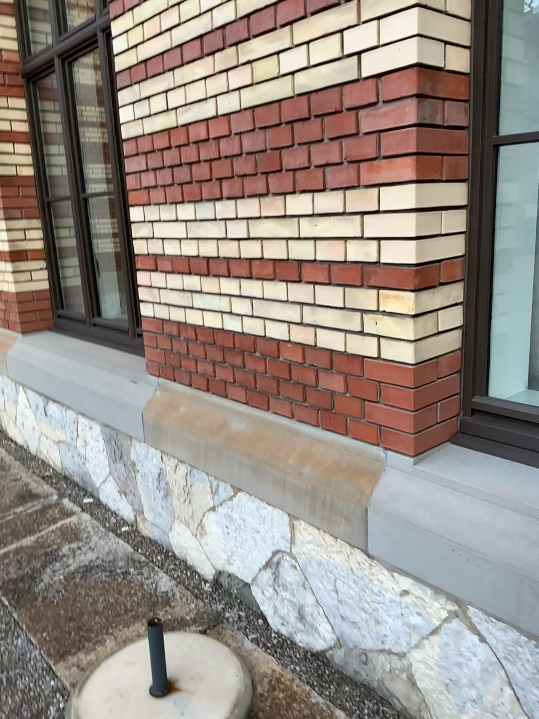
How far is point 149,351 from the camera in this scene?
2895 mm

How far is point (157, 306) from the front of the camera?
2740mm

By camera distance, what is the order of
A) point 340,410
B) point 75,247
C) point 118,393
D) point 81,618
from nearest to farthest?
point 340,410 < point 81,618 < point 118,393 < point 75,247

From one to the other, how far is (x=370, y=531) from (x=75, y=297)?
10.5ft

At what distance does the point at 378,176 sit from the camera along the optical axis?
5.46 feet

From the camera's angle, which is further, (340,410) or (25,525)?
(25,525)

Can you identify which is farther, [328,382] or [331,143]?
[328,382]

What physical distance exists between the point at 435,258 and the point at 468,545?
0.79m

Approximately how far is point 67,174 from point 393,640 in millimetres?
3569

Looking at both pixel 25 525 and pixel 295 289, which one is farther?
pixel 25 525

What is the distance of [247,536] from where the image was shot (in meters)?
2.36

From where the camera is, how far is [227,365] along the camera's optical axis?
94.3 inches

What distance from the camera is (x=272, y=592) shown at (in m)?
2.28

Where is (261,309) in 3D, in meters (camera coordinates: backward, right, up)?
(-2.16, -0.03, 0.15)

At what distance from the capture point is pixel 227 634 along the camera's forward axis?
2.21 metres

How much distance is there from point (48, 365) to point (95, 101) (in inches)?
74.7

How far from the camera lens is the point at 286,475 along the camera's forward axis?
2.08 metres

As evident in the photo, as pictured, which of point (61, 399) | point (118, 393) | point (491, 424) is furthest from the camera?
point (61, 399)

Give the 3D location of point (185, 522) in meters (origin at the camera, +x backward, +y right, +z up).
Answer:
(-2.66, -0.37, -0.76)

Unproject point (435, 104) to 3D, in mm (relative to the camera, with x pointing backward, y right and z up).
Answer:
(-1595, 447, 664)

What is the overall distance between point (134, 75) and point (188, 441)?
155cm

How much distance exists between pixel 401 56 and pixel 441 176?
1.09 feet

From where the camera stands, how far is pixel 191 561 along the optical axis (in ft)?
8.91
